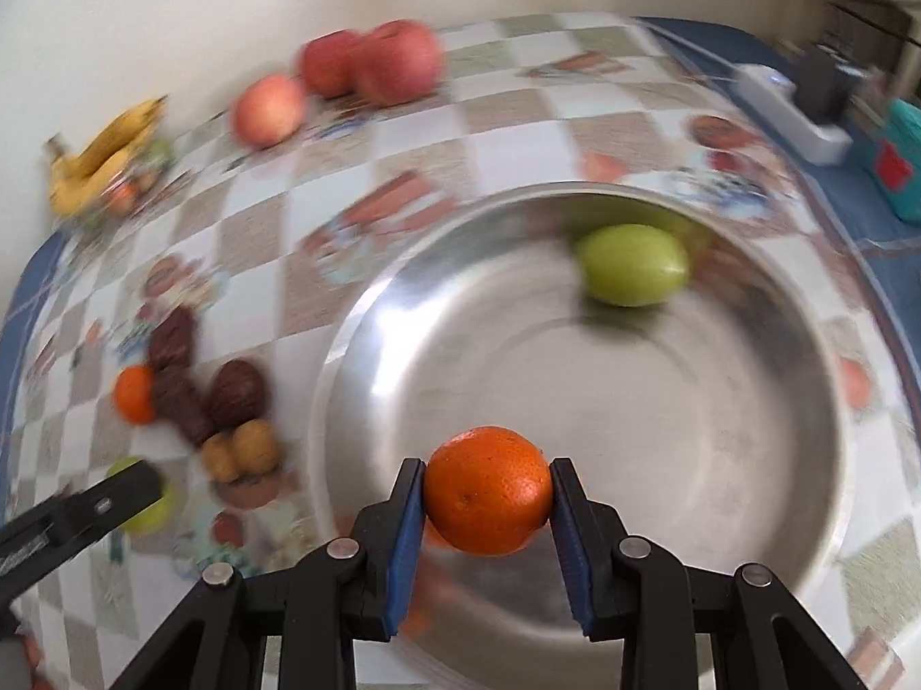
(1) Towing the orange at (486, 480) and the white power strip away from the lens together, is the orange at (486, 480) the trailing one?
Solution: Yes.
(2) To slide the white power strip horizontally in the image until it touches the orange at (486, 480), which way does the white power strip move, right or left?
Solution: Left.
(3) If this were one lens of a stereo pair, which would show the larger disparity between left and right images: the white power strip or the orange at (486, 480)?
Solution: The orange.
(4) If a robot asked for the item further right, in the camera's view, chose wrongly, which did it take, the white power strip or the orange at (486, 480)?
Solution: The orange.
